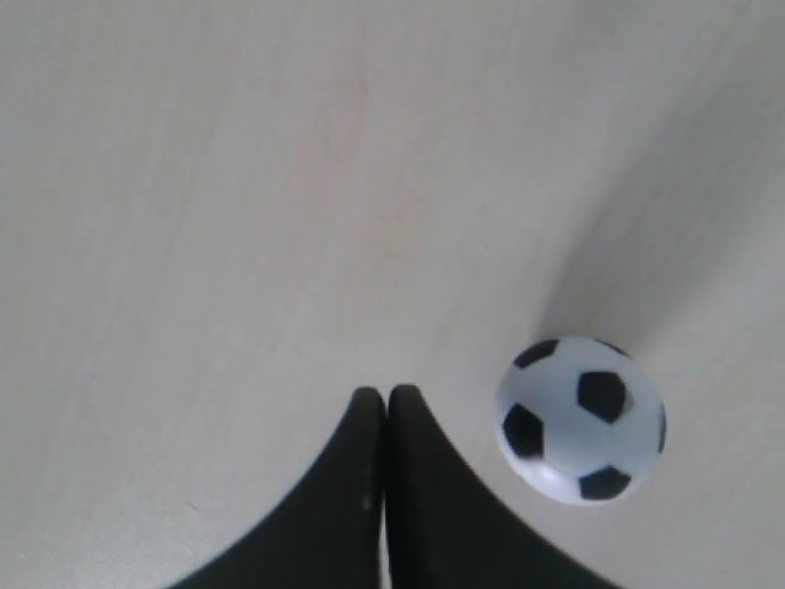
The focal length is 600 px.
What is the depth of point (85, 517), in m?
0.173
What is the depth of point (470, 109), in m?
0.133
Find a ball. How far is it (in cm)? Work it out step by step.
Pixel: (582, 423)
Edges: (497, 420), (665, 420)
Span in the image = 665 - 497 = 168 px
Physical span: about 3.3 cm
Depth = focal length * physical span / span in the image = 600 * 3.3 / 168 = 11.8 cm
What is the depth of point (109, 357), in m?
0.157
